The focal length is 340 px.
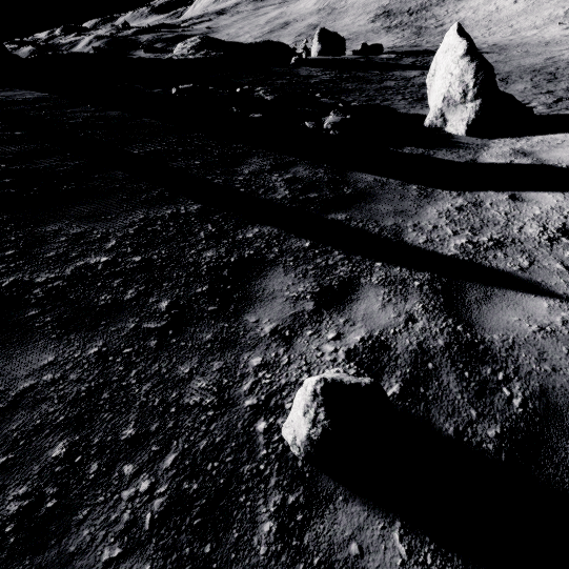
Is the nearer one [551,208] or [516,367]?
[516,367]

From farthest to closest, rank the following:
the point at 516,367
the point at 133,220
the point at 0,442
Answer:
the point at 133,220 → the point at 516,367 → the point at 0,442

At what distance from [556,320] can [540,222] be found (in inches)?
90.5

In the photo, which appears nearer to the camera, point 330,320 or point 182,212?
point 330,320

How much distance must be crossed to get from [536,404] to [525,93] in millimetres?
19160

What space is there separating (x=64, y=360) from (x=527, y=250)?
16.0 ft

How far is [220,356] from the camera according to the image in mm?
2696

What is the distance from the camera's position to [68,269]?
3455mm

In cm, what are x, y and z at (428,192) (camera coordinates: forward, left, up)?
(574, -255, 162)

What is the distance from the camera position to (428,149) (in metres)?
7.95

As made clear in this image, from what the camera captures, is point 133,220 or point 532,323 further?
point 133,220

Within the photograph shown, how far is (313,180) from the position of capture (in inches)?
237

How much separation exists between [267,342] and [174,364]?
734 millimetres

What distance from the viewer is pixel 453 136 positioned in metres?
9.01

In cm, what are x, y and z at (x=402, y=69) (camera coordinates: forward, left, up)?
(2198, -807, 1468)

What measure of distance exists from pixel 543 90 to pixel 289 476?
2111cm

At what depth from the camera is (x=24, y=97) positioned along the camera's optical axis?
9.70m

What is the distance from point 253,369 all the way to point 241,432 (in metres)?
0.50

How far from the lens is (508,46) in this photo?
2865 cm

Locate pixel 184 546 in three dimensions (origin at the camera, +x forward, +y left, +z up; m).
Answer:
(1.72, 0.48, -1.27)

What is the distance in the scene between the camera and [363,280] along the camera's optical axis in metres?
3.55

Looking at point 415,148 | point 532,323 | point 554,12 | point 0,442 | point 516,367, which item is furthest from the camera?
point 554,12

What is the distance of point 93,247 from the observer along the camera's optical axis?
381 centimetres
